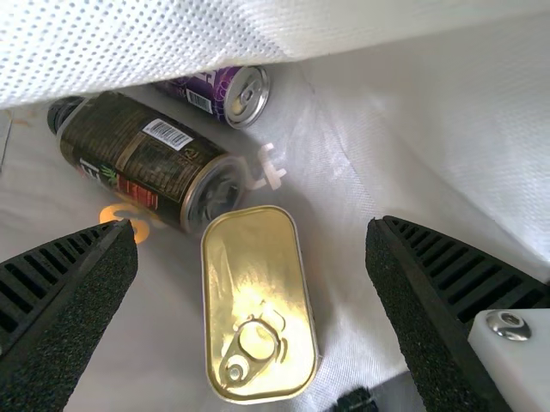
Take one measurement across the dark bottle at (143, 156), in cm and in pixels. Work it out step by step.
Actual span ≈ 6.1 cm
Edges: (121, 194), (167, 117)
Apparent span = sqrt((167 - 121)^2 + (194 - 117)^2) = 90 px
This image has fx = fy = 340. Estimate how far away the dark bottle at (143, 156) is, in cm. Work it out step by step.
Depth = focal length * actual span / apparent span = 340 * 6.1 / 90 = 23.0 cm
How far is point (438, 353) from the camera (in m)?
0.066
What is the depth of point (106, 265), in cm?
9.3
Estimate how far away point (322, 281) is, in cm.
22.2
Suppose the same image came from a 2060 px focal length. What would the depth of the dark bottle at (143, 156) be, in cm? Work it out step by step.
Depth = focal length * actual span / apparent span = 2060 * 6.1 / 90 = 139.6 cm
